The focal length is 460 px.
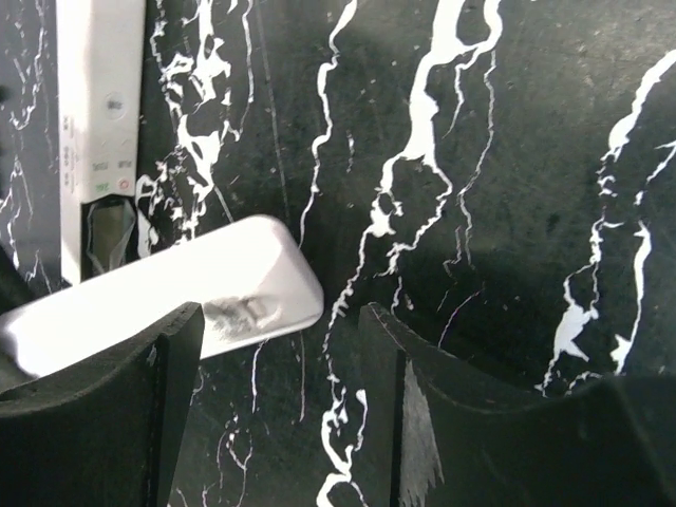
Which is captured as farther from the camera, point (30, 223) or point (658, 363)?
point (30, 223)

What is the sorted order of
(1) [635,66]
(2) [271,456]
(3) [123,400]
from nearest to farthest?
(3) [123,400] → (1) [635,66] → (2) [271,456]

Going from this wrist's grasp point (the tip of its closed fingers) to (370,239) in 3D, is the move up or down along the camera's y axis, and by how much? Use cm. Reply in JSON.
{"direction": "up", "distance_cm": 2.4}

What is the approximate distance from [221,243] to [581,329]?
11.1 centimetres

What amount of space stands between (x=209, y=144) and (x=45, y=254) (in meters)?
0.196

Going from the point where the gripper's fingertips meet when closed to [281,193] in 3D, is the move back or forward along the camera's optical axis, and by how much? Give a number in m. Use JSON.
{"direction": "forward", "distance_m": 0.031}

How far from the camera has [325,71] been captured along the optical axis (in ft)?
0.515

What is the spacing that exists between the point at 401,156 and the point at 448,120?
1.8 cm

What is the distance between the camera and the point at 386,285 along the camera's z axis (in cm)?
16.3

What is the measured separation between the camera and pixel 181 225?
217 mm

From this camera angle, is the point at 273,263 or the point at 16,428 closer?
the point at 16,428

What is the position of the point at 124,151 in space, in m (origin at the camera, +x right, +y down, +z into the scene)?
(-0.104, -0.050, 0.215)

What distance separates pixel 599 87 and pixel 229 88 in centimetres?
12.8

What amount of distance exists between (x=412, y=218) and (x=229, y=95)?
0.091 meters

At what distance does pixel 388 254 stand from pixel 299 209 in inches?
1.57

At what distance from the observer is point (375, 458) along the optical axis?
183 mm

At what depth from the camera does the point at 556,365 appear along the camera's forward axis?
0.138 metres

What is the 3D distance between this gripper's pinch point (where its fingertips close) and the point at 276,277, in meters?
0.012

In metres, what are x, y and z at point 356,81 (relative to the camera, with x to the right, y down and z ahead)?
(0.006, -0.056, 0.152)

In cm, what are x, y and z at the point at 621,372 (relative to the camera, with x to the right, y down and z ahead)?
(7.6, 3.2, 12.9)

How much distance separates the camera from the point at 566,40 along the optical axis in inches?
4.67

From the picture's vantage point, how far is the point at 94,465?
0.224 ft

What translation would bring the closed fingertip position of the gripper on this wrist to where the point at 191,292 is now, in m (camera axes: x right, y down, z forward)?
(-0.030, -0.006, 0.006)

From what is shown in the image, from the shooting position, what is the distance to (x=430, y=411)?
0.240ft

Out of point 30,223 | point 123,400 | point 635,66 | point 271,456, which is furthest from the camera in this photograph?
point 30,223

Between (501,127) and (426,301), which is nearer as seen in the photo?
(501,127)

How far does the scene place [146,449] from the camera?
0.305ft
